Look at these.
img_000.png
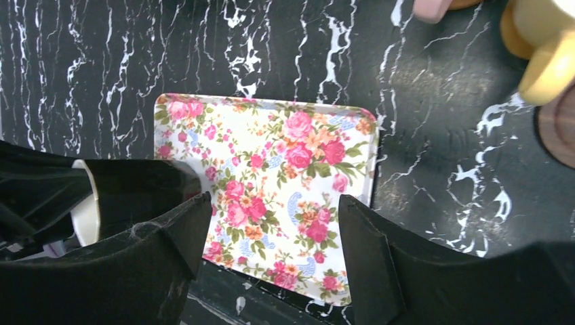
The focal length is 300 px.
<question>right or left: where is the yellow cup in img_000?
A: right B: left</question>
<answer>A</answer>
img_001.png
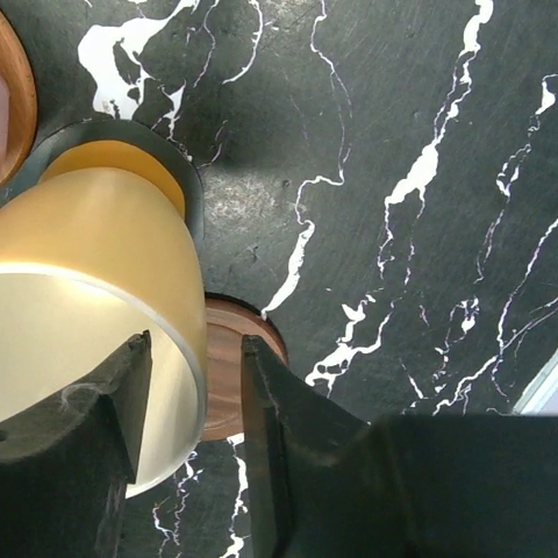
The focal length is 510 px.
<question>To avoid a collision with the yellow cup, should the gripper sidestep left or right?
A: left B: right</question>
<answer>B</answer>
